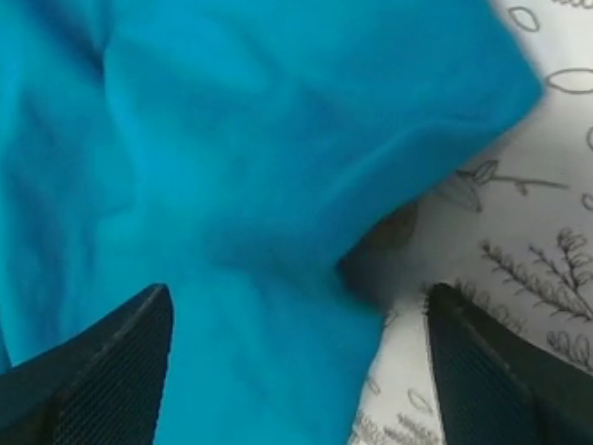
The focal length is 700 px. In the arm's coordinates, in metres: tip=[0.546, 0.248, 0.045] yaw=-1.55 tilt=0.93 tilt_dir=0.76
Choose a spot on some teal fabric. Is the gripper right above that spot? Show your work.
Teal fabric: at (152, 29)
Where the gripper would land: (353, 279)
Gap right in the picture ~ -0.069 m
Gap up in the picture ~ 0.056 m
Picture right, in the arm's axes = (cos(yaw), sin(yaw)) = (cos(-1.55), sin(-1.55)) = (0.021, -1.000)
Picture up, in the arm's axes = (-sin(yaw), cos(yaw)) = (1.000, 0.021)
Move = gap right * picture right + gap up * picture up = -0.069 * (0.021, -1.000) + 0.056 * (1.000, 0.021) = (0.055, 0.070) m
Target = tip + move = (0.546, 0.248) + (0.055, 0.070) = (0.601, 0.318) m
Distance to move = sqrt(0.055**2 + 0.070**2) = 0.089 m
Lined up (within 0.02 m)? 0.089 >= 0.02, so no
